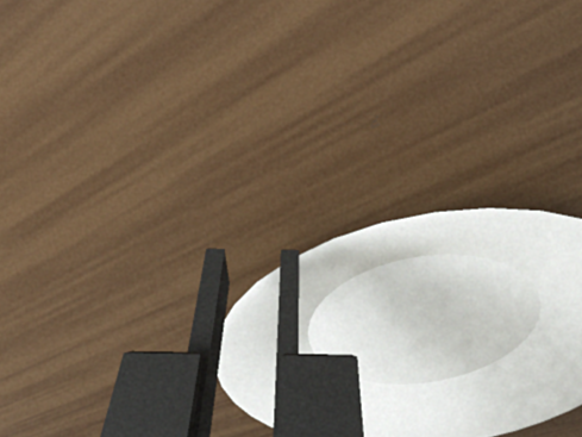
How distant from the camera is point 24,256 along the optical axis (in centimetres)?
16.2

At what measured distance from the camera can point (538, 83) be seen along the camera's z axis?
0.395 ft

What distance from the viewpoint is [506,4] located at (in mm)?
107

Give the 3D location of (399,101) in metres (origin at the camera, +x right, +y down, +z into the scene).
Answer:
(0.027, -0.030, 0.123)

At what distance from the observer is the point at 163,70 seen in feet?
0.383

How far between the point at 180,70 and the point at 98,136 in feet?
0.101

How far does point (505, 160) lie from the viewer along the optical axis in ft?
0.449

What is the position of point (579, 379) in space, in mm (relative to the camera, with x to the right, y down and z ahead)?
(115, 64, 194)

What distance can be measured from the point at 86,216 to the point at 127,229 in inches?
0.50

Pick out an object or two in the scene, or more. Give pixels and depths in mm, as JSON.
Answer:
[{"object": "plate", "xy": [460, 322], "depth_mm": 185}]

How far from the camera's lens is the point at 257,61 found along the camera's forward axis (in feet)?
0.379

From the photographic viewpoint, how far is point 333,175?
0.459 ft

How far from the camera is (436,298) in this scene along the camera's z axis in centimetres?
17.5
